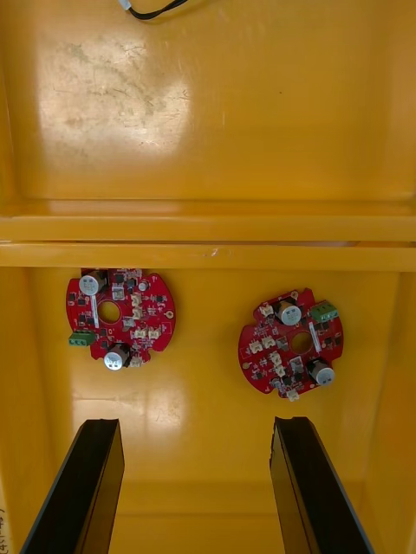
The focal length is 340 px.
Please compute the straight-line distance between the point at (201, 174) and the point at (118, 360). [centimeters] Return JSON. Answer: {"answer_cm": 15.7}
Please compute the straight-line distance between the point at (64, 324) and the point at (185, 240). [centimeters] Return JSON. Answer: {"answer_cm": 14.7}
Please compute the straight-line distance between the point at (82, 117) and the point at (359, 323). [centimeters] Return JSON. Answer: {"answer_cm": 27.0}
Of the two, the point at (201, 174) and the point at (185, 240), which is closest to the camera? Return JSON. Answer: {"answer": "point at (185, 240)"}
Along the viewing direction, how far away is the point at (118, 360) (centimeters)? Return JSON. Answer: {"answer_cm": 26.7}
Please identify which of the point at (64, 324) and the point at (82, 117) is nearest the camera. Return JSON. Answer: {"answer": "point at (82, 117)"}
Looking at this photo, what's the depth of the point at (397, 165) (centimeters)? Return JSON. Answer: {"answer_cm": 25.1}
